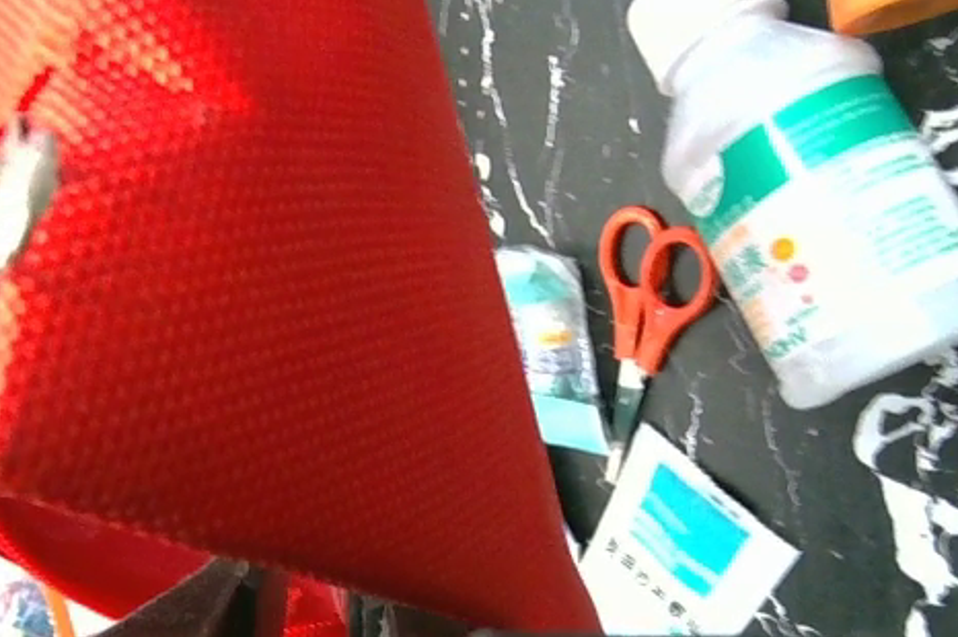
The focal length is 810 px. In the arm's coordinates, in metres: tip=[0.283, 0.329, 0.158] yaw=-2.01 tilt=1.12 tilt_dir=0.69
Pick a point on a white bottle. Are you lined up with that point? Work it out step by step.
White bottle: pixel (821, 179)
Where the gripper would land, going straight down: (788, 378)
Error right in the image ≈ 0.018 m
Error up in the image ≈ 0.057 m
Image right, in the arm's axes = (cos(yaw), sin(yaw)) = (cos(-2.01), sin(-2.01)) = (-0.425, -0.905)
Image up, in the arm's axes = (-sin(yaw), cos(yaw)) = (0.905, -0.425)
Move = error right * image right + error up * image up = 0.018 * (-0.425, -0.905) + 0.057 * (0.905, -0.425) = (0.044, -0.041) m
Target = tip + move = (0.283, 0.329) + (0.044, -0.041) = (0.327, 0.288) m
Length of the move = sqrt(0.044^2 + (-0.041)^2) = 0.060 m
Lined up (within 0.02 m)? 0.060 >= 0.02, so no
